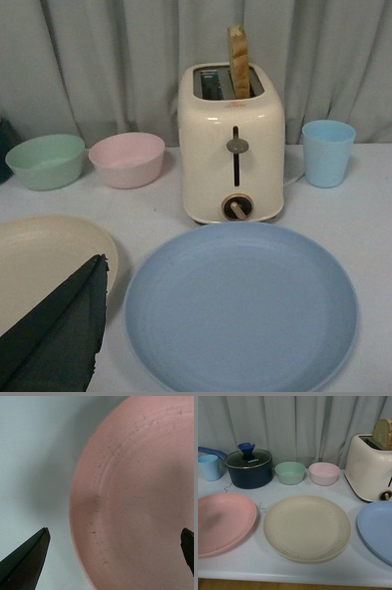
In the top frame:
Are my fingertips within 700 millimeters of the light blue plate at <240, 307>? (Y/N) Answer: Y
